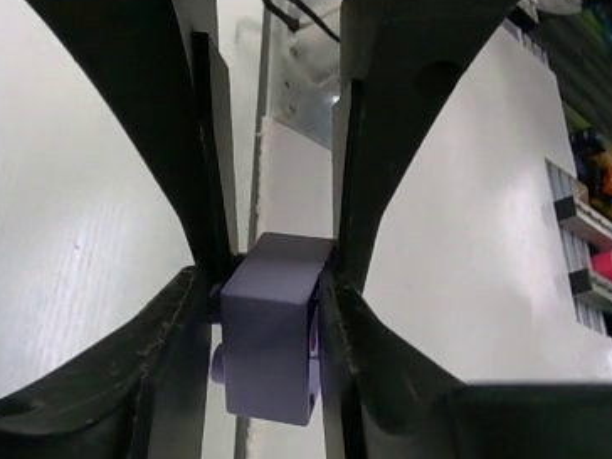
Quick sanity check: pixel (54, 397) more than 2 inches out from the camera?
Yes
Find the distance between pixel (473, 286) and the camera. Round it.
0.68 metres
